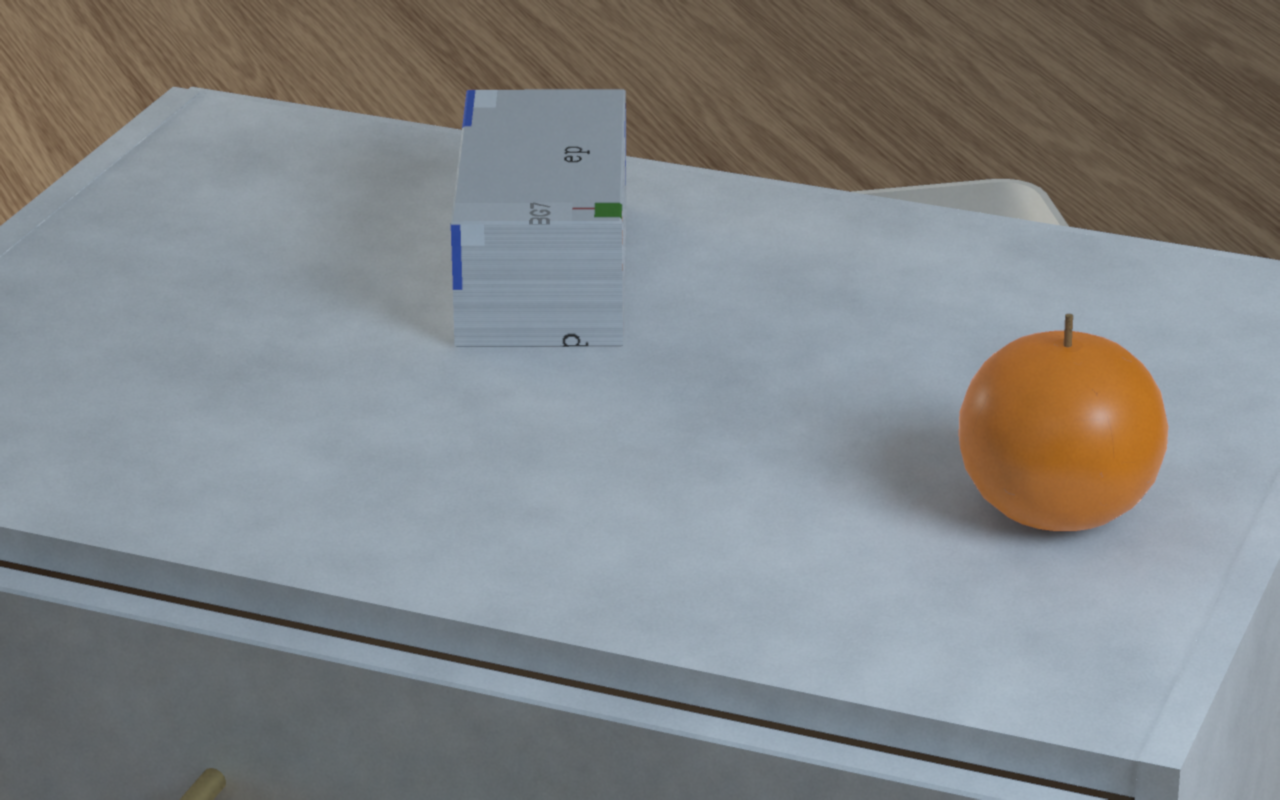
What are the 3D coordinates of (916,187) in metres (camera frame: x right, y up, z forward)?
(0.157, 0.121, 2.127)

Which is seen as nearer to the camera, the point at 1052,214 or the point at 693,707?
the point at 693,707

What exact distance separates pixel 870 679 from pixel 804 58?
1374mm

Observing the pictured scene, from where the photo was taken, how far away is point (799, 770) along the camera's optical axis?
105.3 centimetres

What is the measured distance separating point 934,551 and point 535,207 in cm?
19.5

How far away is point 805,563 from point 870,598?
0.027m

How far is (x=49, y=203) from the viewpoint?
4.393 ft

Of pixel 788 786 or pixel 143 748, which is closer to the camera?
pixel 788 786

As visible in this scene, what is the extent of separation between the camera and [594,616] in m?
1.091

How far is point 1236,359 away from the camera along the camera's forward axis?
1230 mm

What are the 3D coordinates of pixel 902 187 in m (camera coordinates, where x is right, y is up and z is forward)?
(0.149, 0.121, 2.127)

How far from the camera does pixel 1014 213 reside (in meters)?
2.141

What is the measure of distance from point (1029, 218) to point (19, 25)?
2.369 ft

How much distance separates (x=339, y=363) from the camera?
123.1cm

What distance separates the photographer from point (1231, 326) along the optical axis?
49.23 inches

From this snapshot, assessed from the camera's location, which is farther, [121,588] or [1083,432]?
[121,588]

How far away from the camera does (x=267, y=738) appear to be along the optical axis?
112.2 cm
